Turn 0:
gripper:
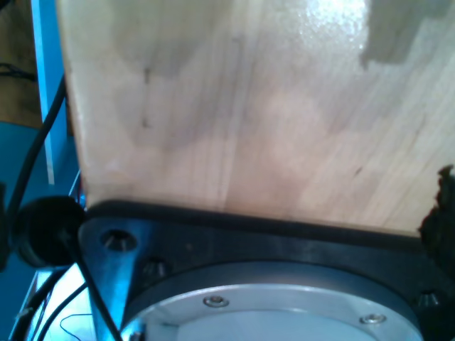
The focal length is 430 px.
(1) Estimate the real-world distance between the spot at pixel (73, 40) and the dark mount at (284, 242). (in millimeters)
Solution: approximately 83 mm
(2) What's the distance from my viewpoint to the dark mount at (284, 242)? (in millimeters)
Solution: approximately 136 mm
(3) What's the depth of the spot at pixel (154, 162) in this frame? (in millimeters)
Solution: approximately 122 mm
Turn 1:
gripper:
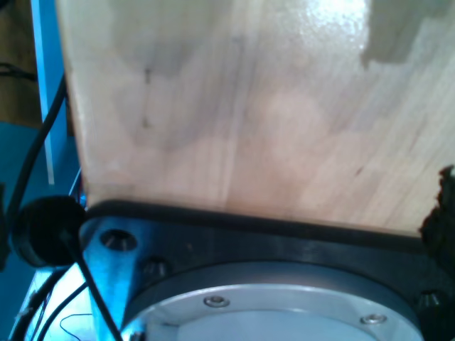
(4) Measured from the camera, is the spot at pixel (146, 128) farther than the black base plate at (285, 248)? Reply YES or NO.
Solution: NO
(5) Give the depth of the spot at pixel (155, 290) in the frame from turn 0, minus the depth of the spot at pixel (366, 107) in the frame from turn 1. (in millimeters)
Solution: 39 mm
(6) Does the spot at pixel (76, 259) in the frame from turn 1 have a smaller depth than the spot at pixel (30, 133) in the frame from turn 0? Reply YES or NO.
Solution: YES
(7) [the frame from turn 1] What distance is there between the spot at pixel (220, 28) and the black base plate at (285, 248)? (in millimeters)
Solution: approximately 74 mm
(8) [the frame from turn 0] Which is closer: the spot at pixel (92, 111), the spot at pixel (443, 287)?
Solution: the spot at pixel (92, 111)
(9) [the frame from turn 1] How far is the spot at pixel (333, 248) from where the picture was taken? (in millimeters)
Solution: approximately 137 mm
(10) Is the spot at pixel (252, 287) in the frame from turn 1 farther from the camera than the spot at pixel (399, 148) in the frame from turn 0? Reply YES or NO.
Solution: YES
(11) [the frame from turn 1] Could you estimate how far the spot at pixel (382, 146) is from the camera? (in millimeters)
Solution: approximately 114 mm
